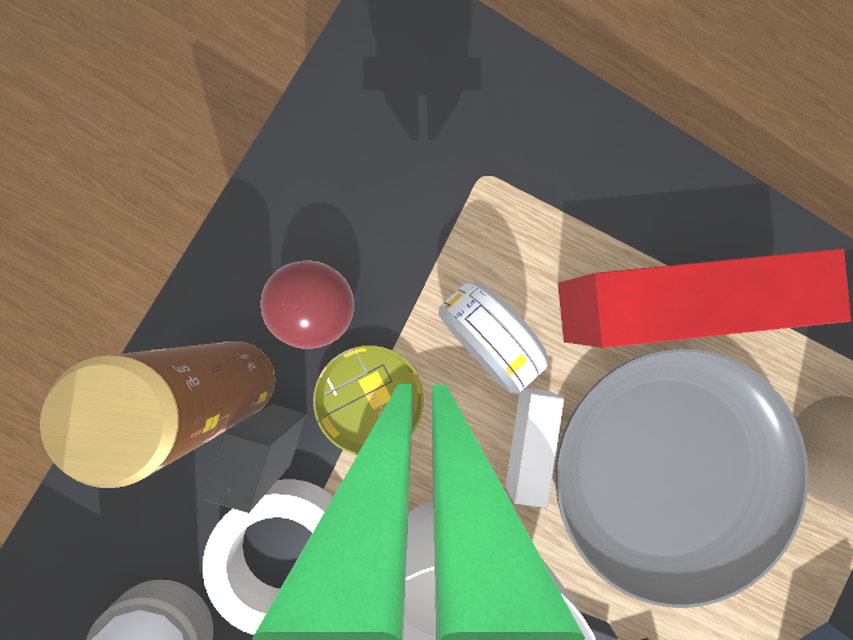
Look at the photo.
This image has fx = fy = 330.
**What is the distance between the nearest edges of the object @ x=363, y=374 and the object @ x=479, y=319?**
approx. 4.3 centimeters

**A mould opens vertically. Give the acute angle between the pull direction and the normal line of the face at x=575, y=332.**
approx. 90 degrees

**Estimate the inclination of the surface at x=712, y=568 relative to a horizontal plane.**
approx. 25 degrees

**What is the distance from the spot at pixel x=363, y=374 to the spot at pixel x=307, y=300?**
approx. 9.0 centimeters

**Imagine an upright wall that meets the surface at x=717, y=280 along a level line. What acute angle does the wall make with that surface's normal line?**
approx. 0 degrees

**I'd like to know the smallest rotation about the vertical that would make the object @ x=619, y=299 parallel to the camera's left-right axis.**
approx. 6 degrees

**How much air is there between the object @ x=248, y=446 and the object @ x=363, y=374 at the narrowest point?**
approx. 1.2 centimeters

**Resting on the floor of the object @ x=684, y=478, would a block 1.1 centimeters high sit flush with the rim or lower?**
yes

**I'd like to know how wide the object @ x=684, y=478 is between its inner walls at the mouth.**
approx. 20.8 centimeters

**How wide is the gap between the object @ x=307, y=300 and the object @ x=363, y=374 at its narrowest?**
approx. 1.4 centimeters

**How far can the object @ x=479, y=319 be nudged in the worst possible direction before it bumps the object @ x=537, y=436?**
approx. 1.7 centimeters

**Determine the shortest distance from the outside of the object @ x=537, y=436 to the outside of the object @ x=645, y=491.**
approx. 0.6 centimeters

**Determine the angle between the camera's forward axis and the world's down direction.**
approx. 2 degrees

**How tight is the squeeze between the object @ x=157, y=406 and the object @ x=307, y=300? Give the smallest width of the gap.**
approx. 2.8 centimeters

